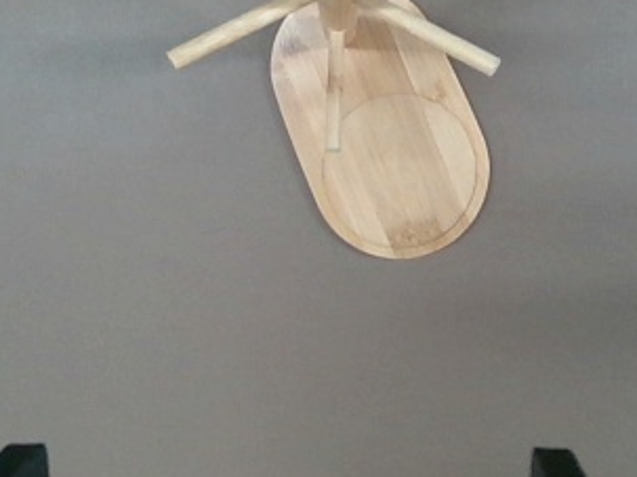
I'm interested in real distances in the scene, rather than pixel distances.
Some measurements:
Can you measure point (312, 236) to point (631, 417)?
Roughly 298mm

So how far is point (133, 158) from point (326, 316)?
Roughly 197mm

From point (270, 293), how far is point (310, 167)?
Roughly 107mm

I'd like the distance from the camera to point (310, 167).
Roughly 628mm

